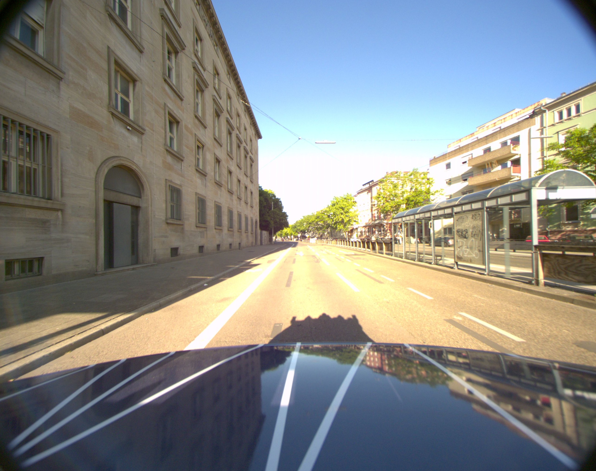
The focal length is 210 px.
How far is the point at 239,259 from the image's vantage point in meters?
15.6

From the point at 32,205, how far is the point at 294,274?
8.42m

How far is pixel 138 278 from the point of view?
819 cm

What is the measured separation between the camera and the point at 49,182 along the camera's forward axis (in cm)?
615

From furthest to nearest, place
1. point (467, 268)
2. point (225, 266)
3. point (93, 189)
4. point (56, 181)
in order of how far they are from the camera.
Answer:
point (225, 266)
point (467, 268)
point (93, 189)
point (56, 181)

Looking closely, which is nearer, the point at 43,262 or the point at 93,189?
the point at 43,262

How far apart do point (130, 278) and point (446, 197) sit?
43.4 meters

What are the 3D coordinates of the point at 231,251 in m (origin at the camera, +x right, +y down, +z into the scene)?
(-7.19, 1.44, 22.11)

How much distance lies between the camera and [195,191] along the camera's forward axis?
14.8 metres

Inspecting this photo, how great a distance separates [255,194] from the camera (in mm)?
34653

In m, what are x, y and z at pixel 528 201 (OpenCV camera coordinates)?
(6.09, -0.96, 5.55)

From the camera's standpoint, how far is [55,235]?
637 cm

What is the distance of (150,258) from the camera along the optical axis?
33.7ft

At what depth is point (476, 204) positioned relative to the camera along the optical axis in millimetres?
7151

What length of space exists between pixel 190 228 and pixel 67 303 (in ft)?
30.9

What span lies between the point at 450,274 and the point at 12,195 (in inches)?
534

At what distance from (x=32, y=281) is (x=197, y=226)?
9.28m

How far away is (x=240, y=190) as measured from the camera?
26.3 meters

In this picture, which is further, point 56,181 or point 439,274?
point 439,274

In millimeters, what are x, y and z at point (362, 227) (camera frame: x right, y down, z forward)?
(19376, -3080, 63635)

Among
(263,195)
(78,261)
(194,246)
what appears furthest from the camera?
(263,195)

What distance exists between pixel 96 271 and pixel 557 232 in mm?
39061

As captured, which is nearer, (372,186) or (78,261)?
(78,261)
